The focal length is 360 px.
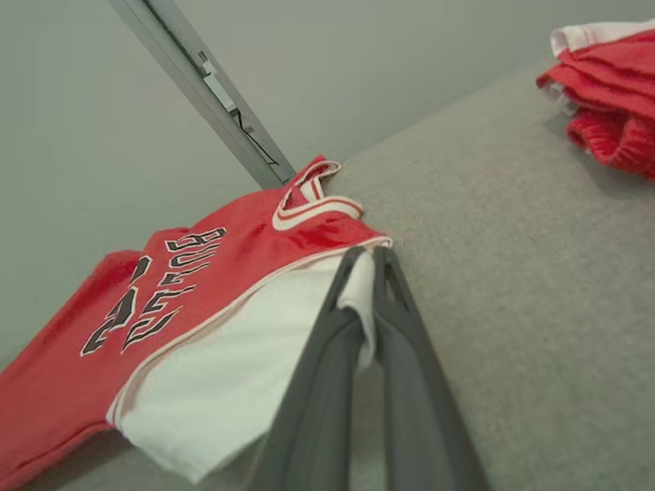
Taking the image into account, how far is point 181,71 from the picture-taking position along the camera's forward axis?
0.574 meters

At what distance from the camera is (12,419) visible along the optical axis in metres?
0.260

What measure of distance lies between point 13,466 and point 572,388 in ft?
0.942

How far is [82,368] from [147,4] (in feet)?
1.673

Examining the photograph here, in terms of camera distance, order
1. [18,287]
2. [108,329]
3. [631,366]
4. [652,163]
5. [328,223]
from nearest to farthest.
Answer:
[631,366]
[652,163]
[328,223]
[108,329]
[18,287]

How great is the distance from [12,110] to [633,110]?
772 millimetres

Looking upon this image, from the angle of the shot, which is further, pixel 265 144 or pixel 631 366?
pixel 265 144

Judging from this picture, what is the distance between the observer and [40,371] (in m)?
0.294

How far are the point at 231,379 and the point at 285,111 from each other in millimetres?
540

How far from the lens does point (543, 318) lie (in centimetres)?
13.4

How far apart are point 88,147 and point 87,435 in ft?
1.860

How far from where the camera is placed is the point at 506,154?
0.221 m

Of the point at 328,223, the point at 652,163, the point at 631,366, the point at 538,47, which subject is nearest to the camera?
the point at 631,366

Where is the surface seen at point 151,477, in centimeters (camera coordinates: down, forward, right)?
(11.3, 18.6, -8.5)

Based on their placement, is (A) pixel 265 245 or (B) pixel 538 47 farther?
(B) pixel 538 47

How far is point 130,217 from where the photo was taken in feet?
2.326

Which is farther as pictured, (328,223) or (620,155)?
(328,223)

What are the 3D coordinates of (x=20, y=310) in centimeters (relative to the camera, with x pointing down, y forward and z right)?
(13.6, 82.3, -64.4)

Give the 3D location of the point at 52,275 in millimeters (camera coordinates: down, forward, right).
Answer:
(59, 773, -543)

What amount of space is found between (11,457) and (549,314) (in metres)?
0.297

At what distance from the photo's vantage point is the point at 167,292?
280mm

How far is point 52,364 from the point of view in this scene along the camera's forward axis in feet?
0.963

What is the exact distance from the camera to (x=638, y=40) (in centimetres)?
16.9
